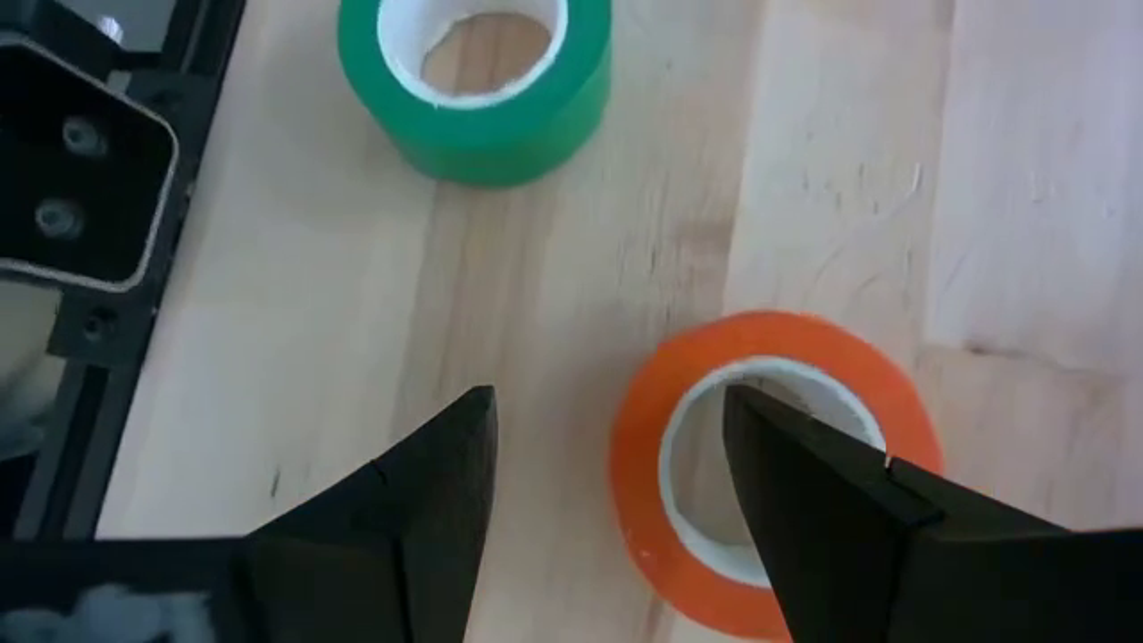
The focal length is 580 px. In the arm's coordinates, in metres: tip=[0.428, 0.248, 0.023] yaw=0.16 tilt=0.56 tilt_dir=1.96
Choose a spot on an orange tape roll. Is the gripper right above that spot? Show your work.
Orange tape roll: pixel (649, 458)
Going straight down, the gripper lands at: (627, 422)
Gap right in the image: about 0.004 m
Gap up in the image: about -0.007 m
Image right, in the arm's axes = (cos(yaw), sin(yaw)) = (cos(0.16), sin(0.16)) = (0.987, 0.159)
Image up, in the arm's axes = (-sin(yaw), cos(yaw)) = (-0.159, 0.987)
Move = gap right * image right + gap up * image up = 0.004 * (0.987, 0.159) + (-0.007) * (-0.159, 0.987) = (0.005, -0.006) m
Goal = tip + move = (0.428, 0.248) + (0.005, -0.006) = (0.433, 0.242) m
Distance to move = sqrt(0.005^2 + (-0.006)^2) = 0.008 m
Lined up (within 0.02 m)? 0.008 < 0.02, so yes
